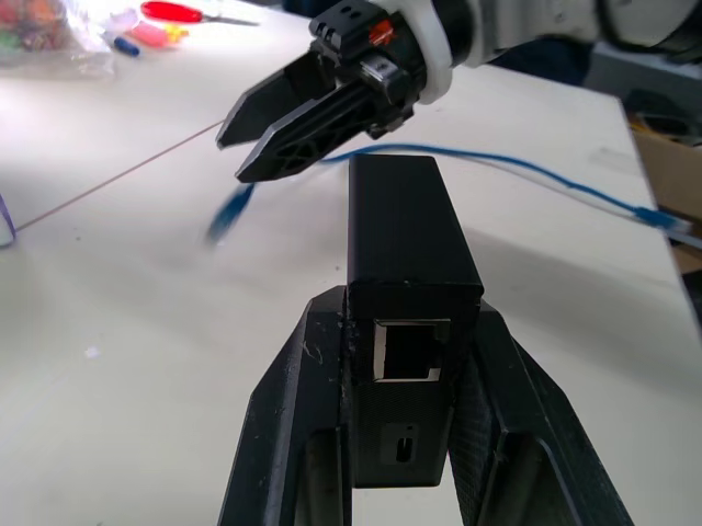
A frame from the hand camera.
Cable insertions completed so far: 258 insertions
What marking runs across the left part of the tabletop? A thin, straight reddish line runs diagonally across it.
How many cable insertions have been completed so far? So far, 258 insertions have been completed.
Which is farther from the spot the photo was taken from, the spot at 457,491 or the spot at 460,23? the spot at 460,23
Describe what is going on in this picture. A black gripper holds a small black device with a square port facing the camera, above a white table. Another robot arm with a black gripper reaches in from the top right, near a blue cable. A clear plastic bag and some colourful items sit at the top left.
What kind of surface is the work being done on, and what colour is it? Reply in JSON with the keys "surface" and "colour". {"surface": "table", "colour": "white"}
